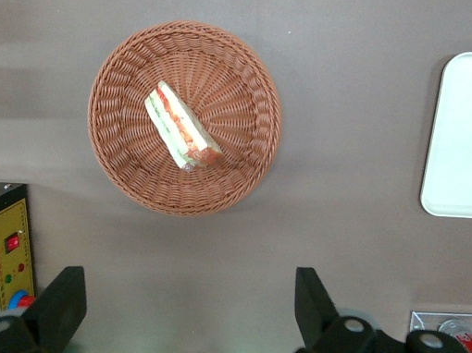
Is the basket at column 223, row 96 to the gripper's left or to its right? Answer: Looks like right.
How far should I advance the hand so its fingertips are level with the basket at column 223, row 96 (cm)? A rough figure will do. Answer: That'd be 43 cm.
